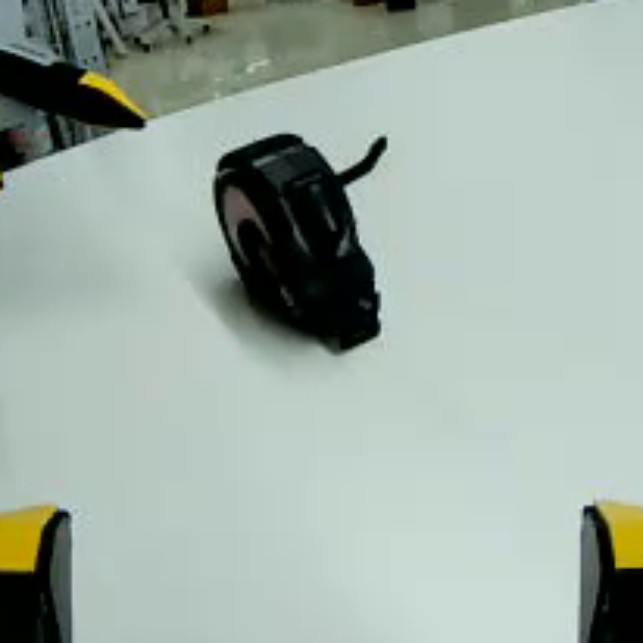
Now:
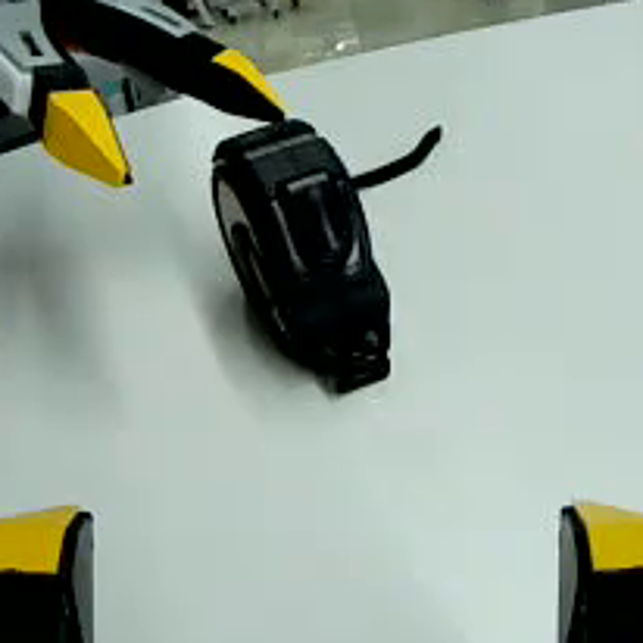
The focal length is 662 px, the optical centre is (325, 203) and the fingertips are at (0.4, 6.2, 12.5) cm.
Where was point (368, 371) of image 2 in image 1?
[364, 330]
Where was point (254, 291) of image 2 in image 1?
[259, 277]
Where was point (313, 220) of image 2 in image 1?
[314, 210]
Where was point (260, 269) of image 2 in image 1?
[269, 256]
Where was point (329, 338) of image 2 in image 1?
[329, 308]
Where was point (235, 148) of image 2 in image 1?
[241, 158]
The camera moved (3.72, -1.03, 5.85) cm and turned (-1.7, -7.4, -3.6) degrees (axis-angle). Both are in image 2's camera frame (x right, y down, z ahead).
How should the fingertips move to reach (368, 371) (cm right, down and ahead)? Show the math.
In image 1: (364, 330)
Lens distortion: small
With the camera's turn undone = (364, 330) rotated by (1.7, 7.4, 3.6) degrees = (443, 316)
Disparity in x = 443 − 368 = 75 px
Pixels from centre = 443 − 325 = 118 px
Depth = (focal length × move right − pixels from centre × move ahead) / disparity = (662 × 3.72 − 118 × 5.85) / 75 = (2462.64 − 690.3) / 75 = 1772.34 / 75 = 23.6 cm
Right of the camera = (x − centre x) × depth / focal length = (368 − 325) × 23.6 / 662 = 1.5 cm
Down from the camera = (y − centre y) × depth / focal length = (371 − 203) × 23.6 / 662 = 6.0 cm
From the fingertips = (right, down, depth) − fingertips = (1.5, 6.0, 23.6) − (0.4, 6.2, 12.5) = (1.1, -0.2, 11.1) cm
Between the fingers? no
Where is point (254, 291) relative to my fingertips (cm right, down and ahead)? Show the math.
In image 1: (259, 277)
Lens distortion: small
With the camera's turn undone = (259, 277) rotated by (1.7, 7.4, 3.6) degrees = (341, 255)
Disparity in x = 341 − 254 = 87 px
Pixels from centre = 341 − 325 = 16 px
Depth = (focal length × move right − pixels from centre × move ahead) / disparity = (662 × 3.72 − 16 × 5.85) / 87 = (2462.64 − 93.6) / 87 = 2369.04 / 87 = 27.2 cm
Right of the camera = (x − centre x) × depth / focal length = (254 − 325) × 27.2 / 662 = -2.9 cm
Down from the camera = (y − centre y) × depth / focal length = (291 − 203) × 27.2 / 662 = 3.6 cm
From the fingertips = (right, down, depth) − fingertips = (-2.9, 3.6, 27.2) − (0.4, 6.2, 12.5) = (-3.3, -2.6, 14.7) cm
Between the fingers? no
